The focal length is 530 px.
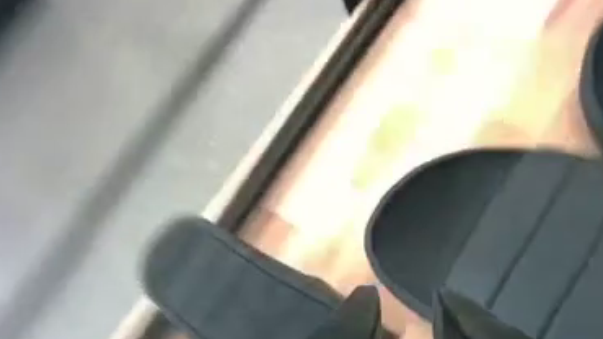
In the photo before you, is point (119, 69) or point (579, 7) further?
point (119, 69)

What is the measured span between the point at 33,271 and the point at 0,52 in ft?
3.632

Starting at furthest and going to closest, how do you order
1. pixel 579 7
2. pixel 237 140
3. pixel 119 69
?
pixel 119 69, pixel 237 140, pixel 579 7

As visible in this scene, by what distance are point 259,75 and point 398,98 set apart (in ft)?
4.407

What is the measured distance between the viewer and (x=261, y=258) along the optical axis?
381mm

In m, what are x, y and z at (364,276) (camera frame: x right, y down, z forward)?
(0.050, 0.085, 0.411)

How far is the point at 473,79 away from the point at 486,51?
3.0cm

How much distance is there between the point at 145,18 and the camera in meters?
2.158

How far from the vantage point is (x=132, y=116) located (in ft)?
6.352

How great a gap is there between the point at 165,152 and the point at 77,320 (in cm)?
58.3

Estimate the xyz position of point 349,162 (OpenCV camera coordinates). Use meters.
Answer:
(0.043, -0.006, 0.466)

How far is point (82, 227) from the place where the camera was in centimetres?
179.0

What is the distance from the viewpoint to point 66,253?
176.6cm

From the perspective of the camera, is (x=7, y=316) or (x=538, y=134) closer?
(x=538, y=134)

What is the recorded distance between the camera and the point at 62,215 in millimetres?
1852

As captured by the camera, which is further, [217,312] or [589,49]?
[217,312]

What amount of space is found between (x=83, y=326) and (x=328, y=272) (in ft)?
4.605

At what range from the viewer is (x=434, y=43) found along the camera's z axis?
48.9 cm

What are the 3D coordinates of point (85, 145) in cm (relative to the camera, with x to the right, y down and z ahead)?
(-75.4, -7.8, 196.2)

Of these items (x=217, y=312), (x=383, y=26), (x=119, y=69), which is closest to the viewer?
(x=217, y=312)

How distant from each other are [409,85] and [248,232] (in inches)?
7.71

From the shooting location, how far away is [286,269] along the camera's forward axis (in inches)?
14.71

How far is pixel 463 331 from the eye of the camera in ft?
0.257
